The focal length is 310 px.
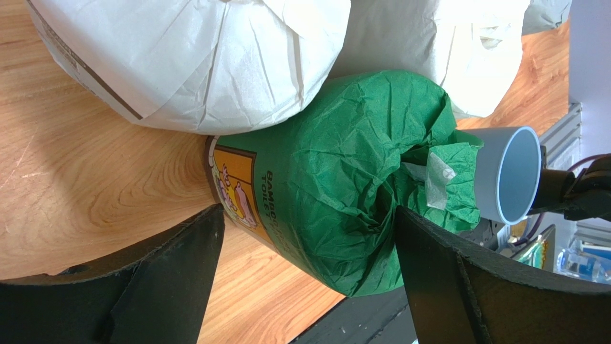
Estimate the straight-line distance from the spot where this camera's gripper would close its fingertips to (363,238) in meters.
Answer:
0.034

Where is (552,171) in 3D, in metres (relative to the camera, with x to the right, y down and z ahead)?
(0.344, -0.005, 0.435)

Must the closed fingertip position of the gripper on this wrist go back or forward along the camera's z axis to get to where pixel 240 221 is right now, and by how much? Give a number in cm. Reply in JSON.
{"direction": "forward", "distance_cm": 2.7}

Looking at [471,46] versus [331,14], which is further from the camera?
[471,46]

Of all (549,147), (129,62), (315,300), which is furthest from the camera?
(549,147)

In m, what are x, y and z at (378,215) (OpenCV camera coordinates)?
(0.029, 0.017, 0.130)

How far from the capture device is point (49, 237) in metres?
0.160

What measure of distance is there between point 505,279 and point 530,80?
53.6 centimetres

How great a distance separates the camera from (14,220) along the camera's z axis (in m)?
0.151

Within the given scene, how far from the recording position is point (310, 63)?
10.4cm

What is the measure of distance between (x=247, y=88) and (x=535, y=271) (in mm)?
94

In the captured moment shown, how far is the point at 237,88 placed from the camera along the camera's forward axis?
94 mm

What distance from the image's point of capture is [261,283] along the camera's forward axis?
23.8cm

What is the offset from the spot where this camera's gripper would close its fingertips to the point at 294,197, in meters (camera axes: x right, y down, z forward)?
(-0.005, -0.011, -0.033)

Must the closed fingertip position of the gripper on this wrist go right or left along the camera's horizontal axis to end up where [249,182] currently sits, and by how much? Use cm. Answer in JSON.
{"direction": "left", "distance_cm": 2.7}

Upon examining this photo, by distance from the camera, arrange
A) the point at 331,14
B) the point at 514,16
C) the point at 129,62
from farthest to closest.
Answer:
1. the point at 514,16
2. the point at 331,14
3. the point at 129,62

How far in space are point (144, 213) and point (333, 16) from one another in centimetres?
15.3

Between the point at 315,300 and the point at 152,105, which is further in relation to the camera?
the point at 315,300

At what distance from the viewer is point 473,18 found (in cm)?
16.0

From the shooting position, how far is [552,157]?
1.869 feet

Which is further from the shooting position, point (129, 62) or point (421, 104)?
point (421, 104)

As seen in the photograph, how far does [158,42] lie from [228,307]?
19.6cm

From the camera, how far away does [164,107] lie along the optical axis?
89 millimetres

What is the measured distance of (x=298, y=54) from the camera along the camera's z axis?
10.0 cm

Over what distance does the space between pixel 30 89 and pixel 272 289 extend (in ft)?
0.636

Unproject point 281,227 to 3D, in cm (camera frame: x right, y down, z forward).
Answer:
(-1.2, 2.2, 12.9)

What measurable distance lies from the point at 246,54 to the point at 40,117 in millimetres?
129
